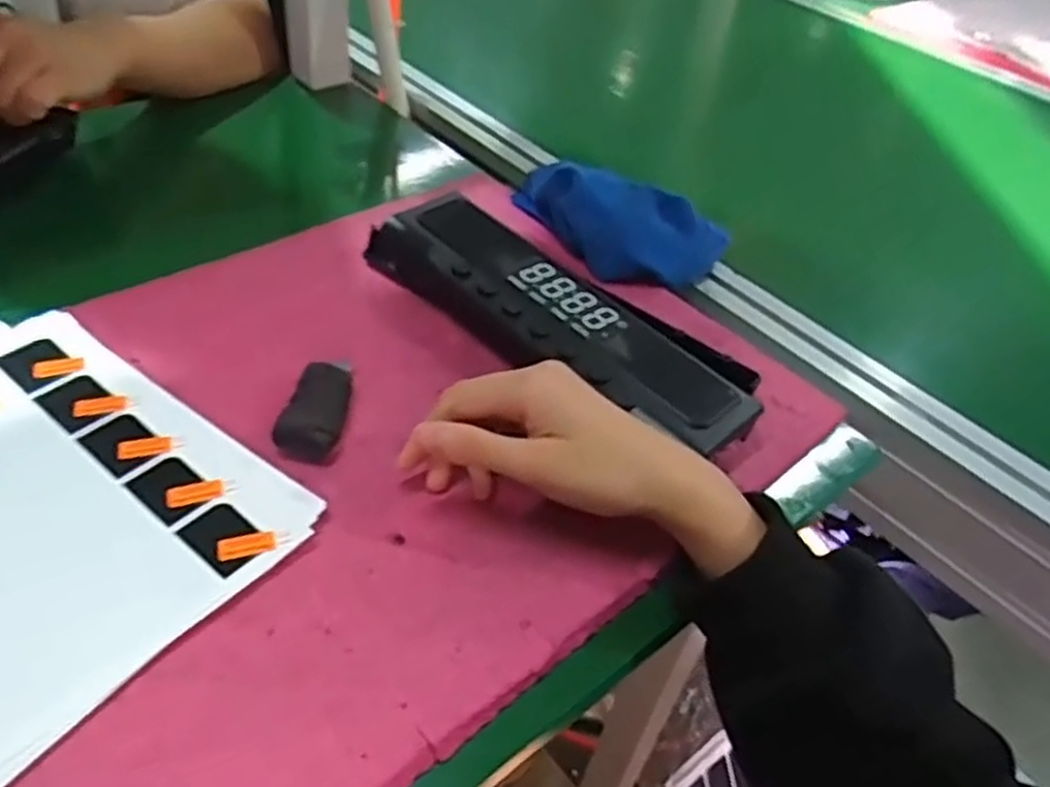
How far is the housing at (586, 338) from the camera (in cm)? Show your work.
Opposite edges: (386, 220), (744, 436)
Real size ≈ 24.1 cm
Size in the image = sqrt((744 - 386)^2 + (436 - 220)^2) = 418 px
Focal length ≈ 800 px
Depth = focal length * real size / size in the image = 800 * 24.1 / 418 = 46.1 cm
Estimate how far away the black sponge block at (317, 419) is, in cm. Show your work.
Opposite edges: (333, 363), (296, 460)
Real size ≈ 5.2 cm
Size in the image = sqrt((333 - 296)^2 + (460 - 363)^2) = 104 px
Depth = focal length * real size / size in the image = 800 * 5.2 / 104 = 40.0 cm
